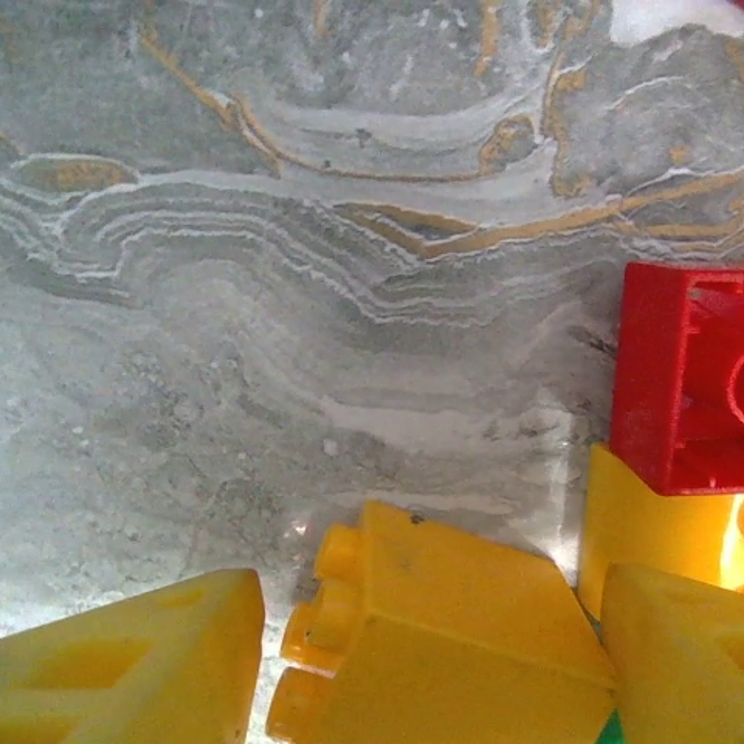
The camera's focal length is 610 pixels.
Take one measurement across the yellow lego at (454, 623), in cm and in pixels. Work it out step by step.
Physical span ≈ 4.7 cm
Endpoints: (289, 623), (588, 623)
Span in pixels = 588 − 289 = 299 px
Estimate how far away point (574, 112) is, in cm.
9.4
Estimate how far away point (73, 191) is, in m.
0.090
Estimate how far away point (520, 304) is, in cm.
10.0
